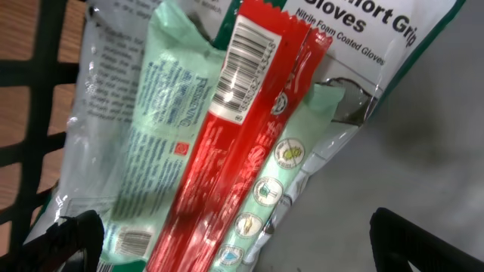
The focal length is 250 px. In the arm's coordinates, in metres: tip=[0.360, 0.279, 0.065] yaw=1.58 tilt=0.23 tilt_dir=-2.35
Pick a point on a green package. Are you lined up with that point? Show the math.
Green package: pixel (311, 117)
Where the gripper would land: (244, 210)
Error right in the image ≈ 0.025 m
Error up in the image ≈ 0.039 m
Image right, in the arm's axes = (cos(yaw), sin(yaw)) = (cos(1.58), sin(1.58)) = (-0.009, 1.000)
Image up, in the arm's axes = (-sin(yaw), cos(yaw)) = (-1.000, -0.009)
Move = error right × image right + error up × image up = 0.025 × (-0.009, 1.000) + 0.039 × (-1.000, -0.009) = (-0.039, 0.025) m
New position = tip + move = (0.360, 0.279) + (-0.039, 0.025) = (0.321, 0.304) m
Length of the move = √((-0.039)² + 0.025²) = 0.046 m
Lined up (within 0.02 m)? 0.046 ≥ 0.02, so no
